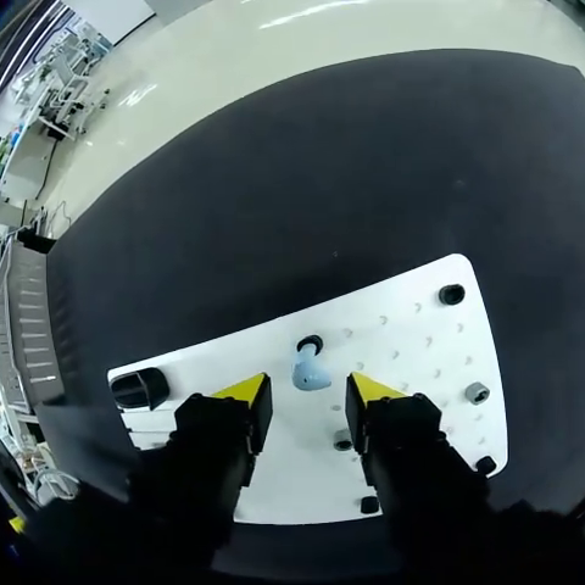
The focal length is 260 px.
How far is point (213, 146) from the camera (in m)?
0.173
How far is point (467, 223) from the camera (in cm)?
13.6
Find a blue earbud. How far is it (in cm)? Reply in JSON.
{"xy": [308, 369], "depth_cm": 10.9}
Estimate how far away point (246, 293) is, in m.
0.156
